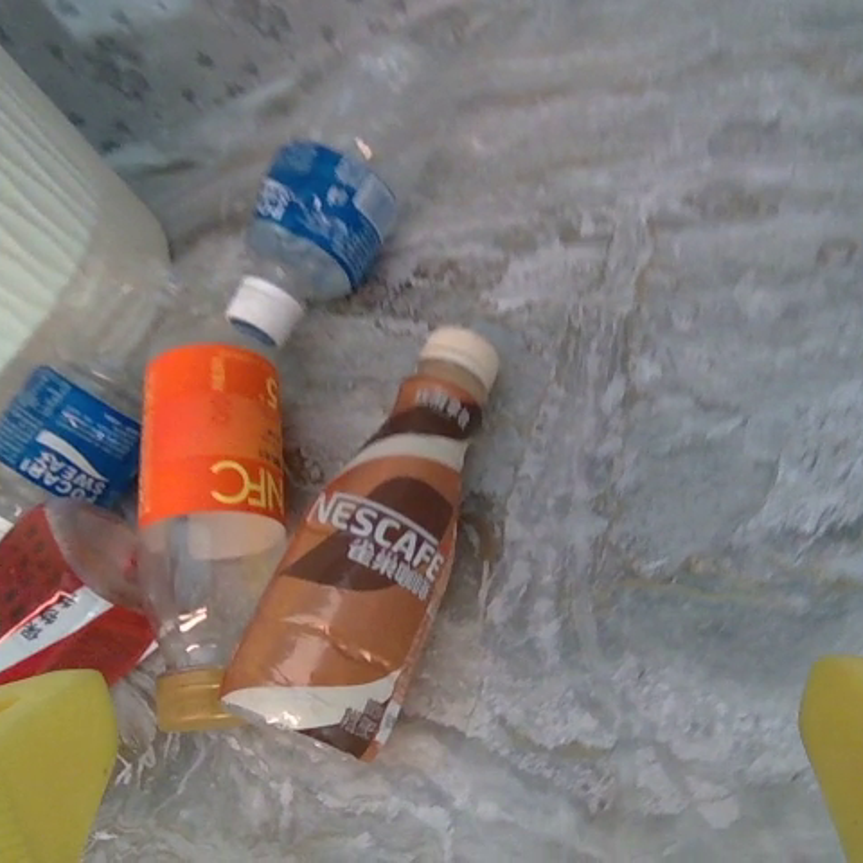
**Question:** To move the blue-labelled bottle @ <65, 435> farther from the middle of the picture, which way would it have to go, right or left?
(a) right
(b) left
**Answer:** (b) left

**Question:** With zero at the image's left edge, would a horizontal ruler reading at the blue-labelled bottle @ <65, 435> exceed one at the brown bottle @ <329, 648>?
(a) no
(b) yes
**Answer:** (a) no

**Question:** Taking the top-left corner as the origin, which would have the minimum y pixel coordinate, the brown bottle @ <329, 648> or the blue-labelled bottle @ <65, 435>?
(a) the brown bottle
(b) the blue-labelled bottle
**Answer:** (b) the blue-labelled bottle

